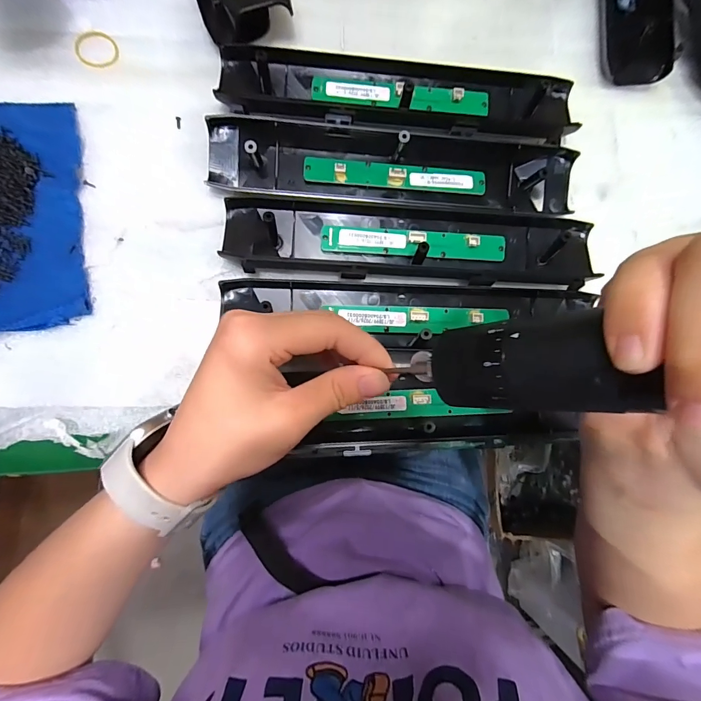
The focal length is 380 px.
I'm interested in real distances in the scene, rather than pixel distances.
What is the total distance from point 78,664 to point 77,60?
0.423 metres

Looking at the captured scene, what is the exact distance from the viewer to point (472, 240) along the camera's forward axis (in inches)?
11.03

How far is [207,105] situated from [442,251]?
213 millimetres

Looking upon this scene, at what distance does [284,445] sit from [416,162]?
236mm

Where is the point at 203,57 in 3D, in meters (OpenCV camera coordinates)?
(-0.116, -0.231, 0.304)

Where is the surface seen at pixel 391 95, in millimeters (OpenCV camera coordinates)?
(32, -197, 295)

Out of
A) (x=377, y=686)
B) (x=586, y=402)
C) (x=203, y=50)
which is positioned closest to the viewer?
(x=586, y=402)

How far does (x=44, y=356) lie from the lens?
0.261 metres

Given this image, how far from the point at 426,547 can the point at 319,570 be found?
10.6 cm

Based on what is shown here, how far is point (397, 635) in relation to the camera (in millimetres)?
234

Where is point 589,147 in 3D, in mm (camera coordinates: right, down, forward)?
(198, -168, 311)

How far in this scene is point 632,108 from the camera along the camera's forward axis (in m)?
0.321

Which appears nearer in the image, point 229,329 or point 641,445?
point 641,445

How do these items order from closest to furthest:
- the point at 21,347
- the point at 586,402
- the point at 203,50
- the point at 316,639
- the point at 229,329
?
the point at 586,402, the point at 229,329, the point at 316,639, the point at 21,347, the point at 203,50

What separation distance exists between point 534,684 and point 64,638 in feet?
0.912

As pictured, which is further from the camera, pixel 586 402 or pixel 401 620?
pixel 401 620

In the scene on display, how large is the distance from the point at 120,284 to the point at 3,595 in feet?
0.675

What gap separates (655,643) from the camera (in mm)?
215

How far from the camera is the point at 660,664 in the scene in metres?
0.208

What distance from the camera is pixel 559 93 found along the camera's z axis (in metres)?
0.311

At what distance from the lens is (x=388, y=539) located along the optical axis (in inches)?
13.77

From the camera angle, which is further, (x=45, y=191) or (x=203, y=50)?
(x=203, y=50)

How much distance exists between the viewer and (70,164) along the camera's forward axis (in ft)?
0.904
